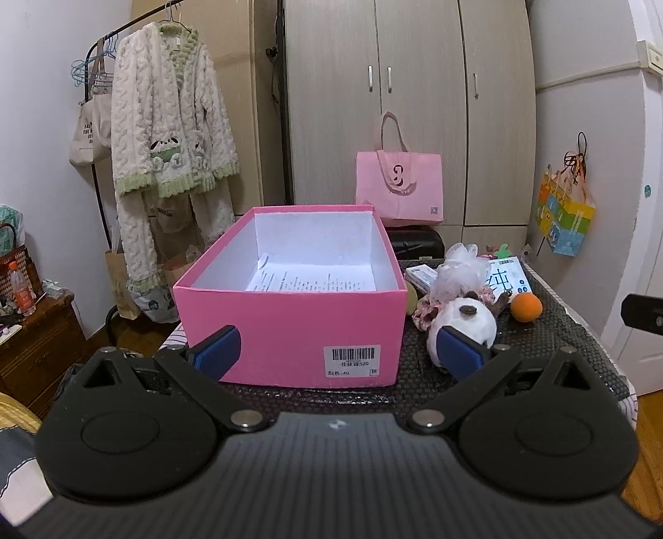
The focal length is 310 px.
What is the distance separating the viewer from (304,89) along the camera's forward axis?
3.455ft

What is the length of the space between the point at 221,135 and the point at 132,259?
578mm

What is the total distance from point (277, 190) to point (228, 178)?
0.242m

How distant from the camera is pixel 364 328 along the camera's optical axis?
0.260 metres

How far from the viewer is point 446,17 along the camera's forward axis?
35.47 inches

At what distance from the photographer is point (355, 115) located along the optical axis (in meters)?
1.087

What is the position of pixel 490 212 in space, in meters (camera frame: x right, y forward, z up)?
(0.673, 1.215, 0.190)

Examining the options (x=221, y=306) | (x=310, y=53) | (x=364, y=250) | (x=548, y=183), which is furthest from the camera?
(x=310, y=53)

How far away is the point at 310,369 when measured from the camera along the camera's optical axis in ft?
0.918

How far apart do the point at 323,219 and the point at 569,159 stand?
92.8 cm

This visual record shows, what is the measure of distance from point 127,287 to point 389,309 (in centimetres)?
120.3

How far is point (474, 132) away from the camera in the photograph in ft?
3.564

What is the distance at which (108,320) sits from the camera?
4.050 ft

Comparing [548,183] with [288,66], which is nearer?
[548,183]

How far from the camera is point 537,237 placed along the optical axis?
1.168 metres

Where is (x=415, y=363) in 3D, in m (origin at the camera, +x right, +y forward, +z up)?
(0.088, 0.316, -0.116)

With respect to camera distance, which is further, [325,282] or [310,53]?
[310,53]

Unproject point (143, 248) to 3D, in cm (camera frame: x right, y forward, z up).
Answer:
(-63.2, 88.4, 2.7)

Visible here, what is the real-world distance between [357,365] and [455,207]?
1.097 meters

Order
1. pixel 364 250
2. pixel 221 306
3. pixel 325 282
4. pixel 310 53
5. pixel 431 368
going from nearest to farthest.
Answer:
pixel 221 306
pixel 431 368
pixel 325 282
pixel 364 250
pixel 310 53

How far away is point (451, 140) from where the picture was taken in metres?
1.107

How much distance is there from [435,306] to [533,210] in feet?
3.860
